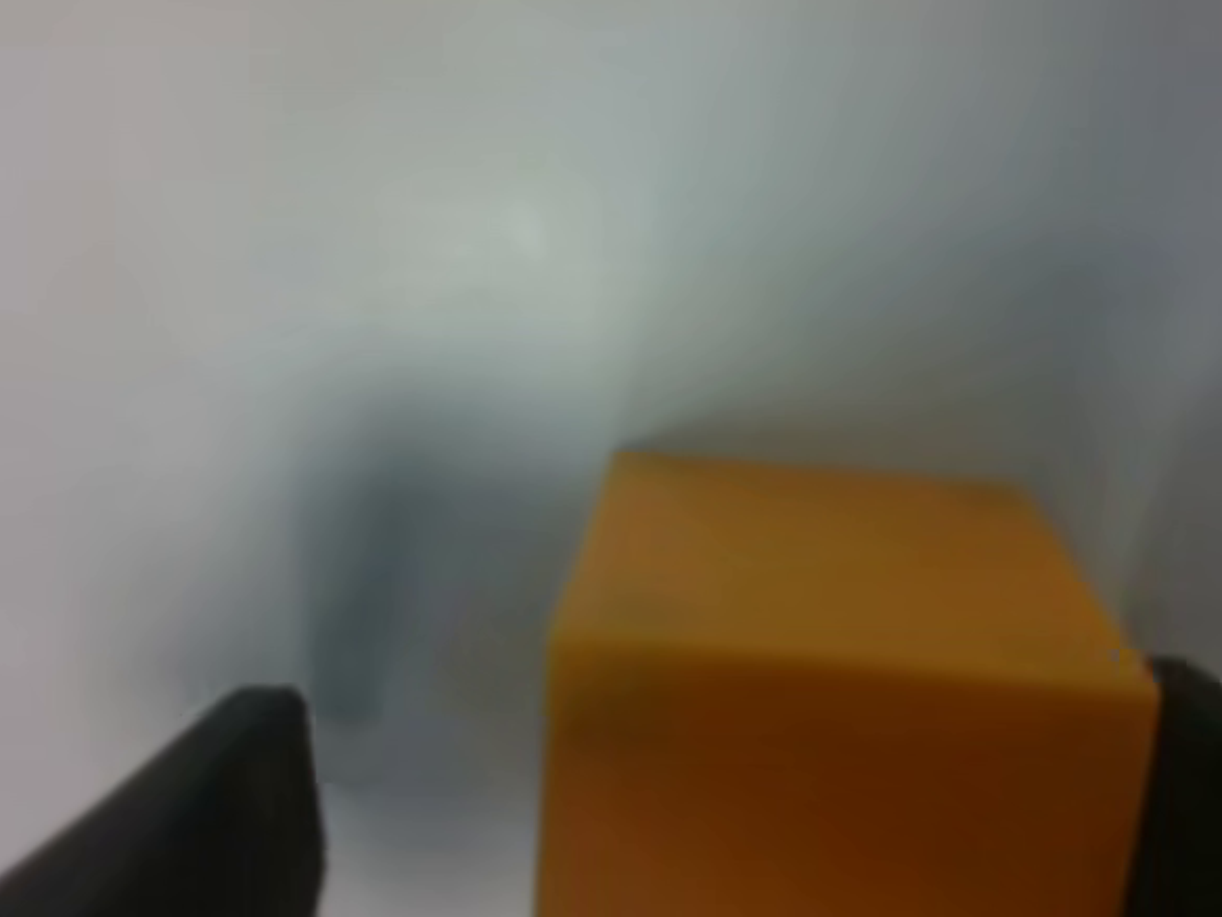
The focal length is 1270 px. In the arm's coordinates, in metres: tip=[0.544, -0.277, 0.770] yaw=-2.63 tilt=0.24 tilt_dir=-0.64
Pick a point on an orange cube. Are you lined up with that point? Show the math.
Orange cube: pixel (838, 668)
Going straight down, the gripper lands at: (681, 733)
Offset right in the image ≈ 0.012 m
Offset up in the image ≈ 0.017 m
Image right, in the arm's axes = (cos(yaw), sin(yaw)) = (cos(-2.63), sin(-2.63)) = (-0.872, -0.490)
Image up, in the arm's axes = (-sin(yaw), cos(yaw)) = (0.490, -0.872)
Move = offset right × image right + offset up × image up = 0.012 × (-0.872, -0.490) + 0.017 × (0.490, -0.872) = (-0.002, -0.021) m
New position = tip + move = (0.544, -0.277) + (-0.002, -0.021) = (0.542, -0.298) m
Length of the move = √((-0.002)² + (-0.021)²) = 0.021 m
Lined up (within 0.02 m)? 0.021 ≥ 0.02, so no
